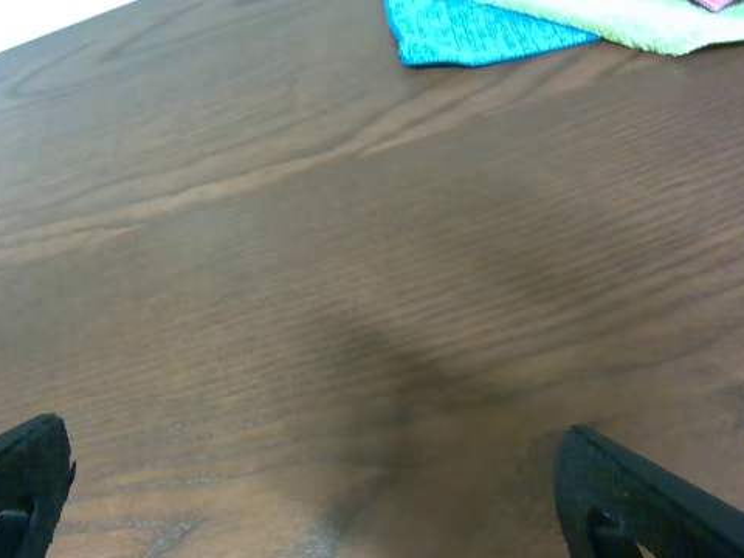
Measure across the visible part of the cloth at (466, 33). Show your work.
True size ≈ 12.1 cm
Opposite edges: (394, 33), (589, 33)
Size in the image = 589 - 394 = 195 px
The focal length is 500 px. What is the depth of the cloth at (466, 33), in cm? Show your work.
Depth = focal length · true size / size in the image = 500 · 12.1 / 195 = 31.0 cm
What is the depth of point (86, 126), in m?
0.405
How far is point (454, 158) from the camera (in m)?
0.278
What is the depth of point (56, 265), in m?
0.316
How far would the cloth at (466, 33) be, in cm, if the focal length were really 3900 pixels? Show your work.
Depth = focal length · true size / size in the image = 3900 · 12.1 / 195 = 242.0 cm
